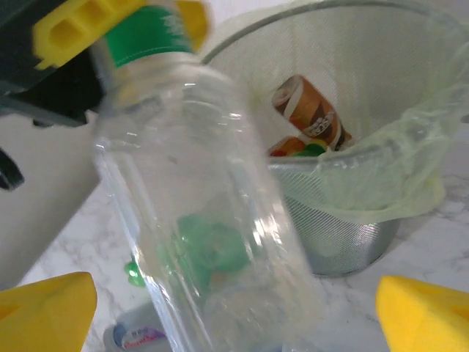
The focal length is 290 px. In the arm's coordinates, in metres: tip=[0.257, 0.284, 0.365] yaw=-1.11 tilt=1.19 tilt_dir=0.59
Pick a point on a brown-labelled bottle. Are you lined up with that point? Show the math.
Brown-labelled bottle: pixel (311, 114)
Where the gripper would land if lowered straight down: (236, 289)
Offset right in the picture ≈ 0.056 m
Offset up in the picture ≈ 0.294 m
Picture right, in the arm's axes = (cos(yaw), sin(yaw)) = (cos(-1.11), sin(-1.11)) = (0.445, -0.896)
Picture up, in the arm's axes = (-sin(yaw), cos(yaw)) = (0.896, 0.445)
Move = offset right × picture right + offset up × picture up = 0.056 × (0.445, -0.896) + 0.294 × (0.896, 0.445) = (0.288, 0.081) m
New position = tip + move = (0.257, 0.284) + (0.288, 0.081) = (0.545, 0.365) m
Length of the move = √(0.288² + 0.081²) = 0.299 m
Lined up (within 0.02 m)? 0.299 ≥ 0.02, so no
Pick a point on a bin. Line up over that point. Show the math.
Bin: pixel (352, 235)
Where the gripper would land if lowered straight down: (236, 289)
Offset right in the picture ≈ 0.065 m
Offset up in the picture ≈ 0.126 m
Picture right, in the arm's axes = (cos(yaw), sin(yaw)) = (cos(-1.11), sin(-1.11)) = (0.445, -0.896)
Picture up, in the arm's axes = (-sin(yaw), cos(yaw)) = (0.896, 0.445)
Move = offset right × picture right + offset up × picture up = 0.065 × (0.445, -0.896) + 0.126 × (0.896, 0.445) = (0.142, -0.002) m
New position = tip + move = (0.257, 0.284) + (0.142, -0.002) = (0.399, 0.282) m
Length of the move = √(0.142² + (-0.002)²) = 0.142 m
Lined up before moving (within 0.02 m)? 0.142 ≥ 0.02, so no
